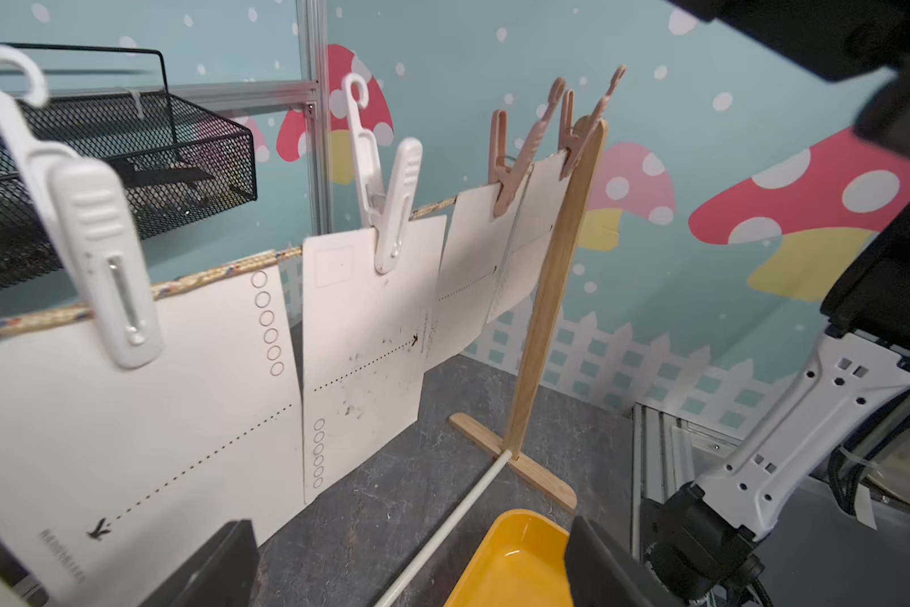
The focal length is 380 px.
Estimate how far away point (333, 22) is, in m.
0.679
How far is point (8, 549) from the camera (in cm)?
10.2
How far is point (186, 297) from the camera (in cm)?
11.5
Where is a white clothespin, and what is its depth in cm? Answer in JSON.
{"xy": [73, 185], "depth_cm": 8.3}
